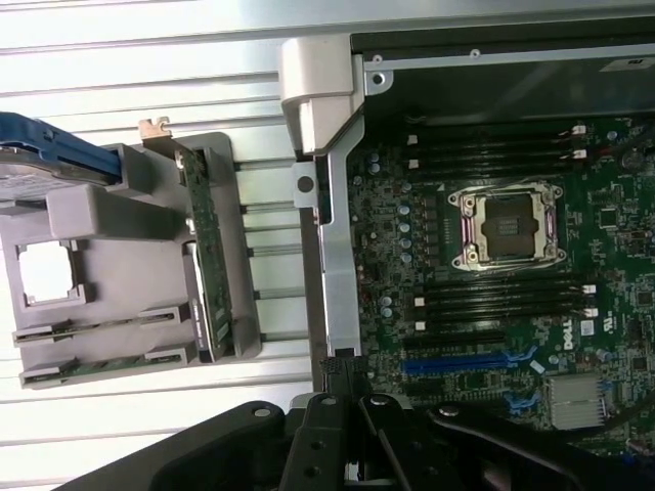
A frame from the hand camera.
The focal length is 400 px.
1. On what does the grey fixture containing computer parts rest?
A slatted metal surface
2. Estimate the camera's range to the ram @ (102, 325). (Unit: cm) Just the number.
35.6
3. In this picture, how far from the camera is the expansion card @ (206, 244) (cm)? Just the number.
30.1
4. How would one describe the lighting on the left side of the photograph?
The lighting there is bright, with parts of the metal surface appearing washed out.
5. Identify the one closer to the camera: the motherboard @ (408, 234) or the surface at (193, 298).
surface at (193, 298)
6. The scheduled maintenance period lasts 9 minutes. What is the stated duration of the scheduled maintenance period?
9 minutes
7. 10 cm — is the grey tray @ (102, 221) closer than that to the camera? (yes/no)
No.
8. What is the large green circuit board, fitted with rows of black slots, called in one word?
Motherboard
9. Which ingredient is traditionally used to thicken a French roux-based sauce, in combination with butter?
Flour
